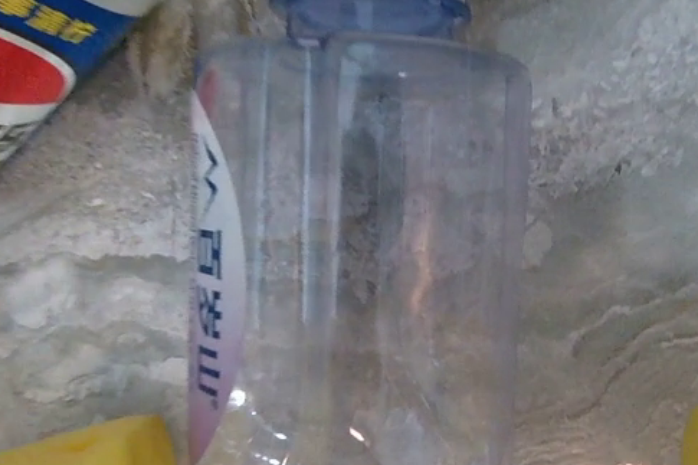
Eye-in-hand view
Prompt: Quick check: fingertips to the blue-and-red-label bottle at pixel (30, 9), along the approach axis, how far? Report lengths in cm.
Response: 3.2 centimetres

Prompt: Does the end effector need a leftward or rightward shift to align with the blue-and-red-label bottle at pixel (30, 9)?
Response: left

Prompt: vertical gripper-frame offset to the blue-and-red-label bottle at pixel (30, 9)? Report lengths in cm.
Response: up: 6.5 centimetres

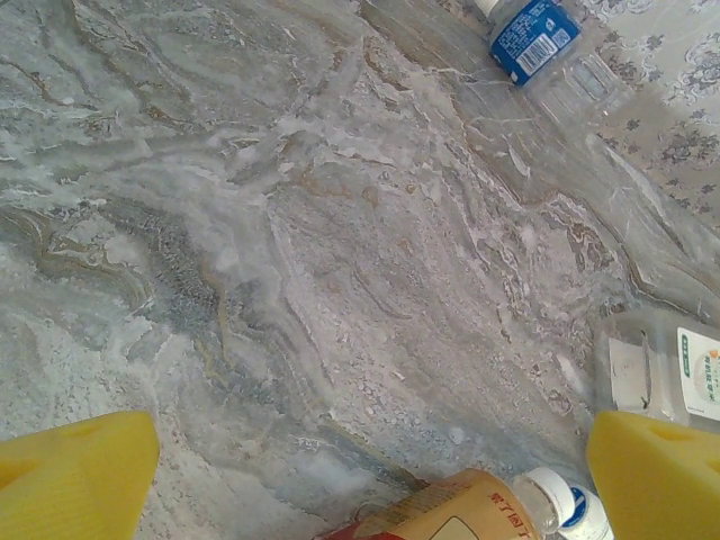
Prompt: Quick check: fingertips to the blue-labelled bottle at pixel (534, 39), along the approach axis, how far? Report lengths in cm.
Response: 34.6 centimetres

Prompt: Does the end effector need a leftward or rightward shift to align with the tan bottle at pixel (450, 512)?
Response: right

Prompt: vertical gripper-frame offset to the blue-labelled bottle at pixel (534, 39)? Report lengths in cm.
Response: up: 8.8 centimetres

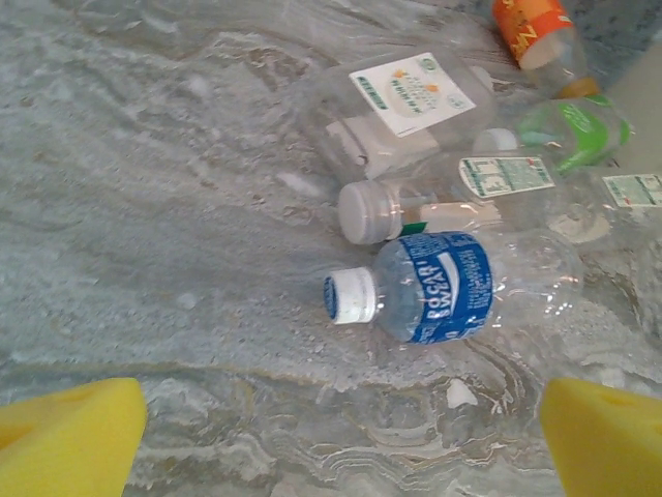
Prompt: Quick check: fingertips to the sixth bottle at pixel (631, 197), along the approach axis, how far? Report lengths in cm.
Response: 22.3 centimetres

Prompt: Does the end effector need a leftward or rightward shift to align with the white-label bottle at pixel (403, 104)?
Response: right

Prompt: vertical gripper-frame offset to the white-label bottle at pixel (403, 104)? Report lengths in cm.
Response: up: 4.0 centimetres

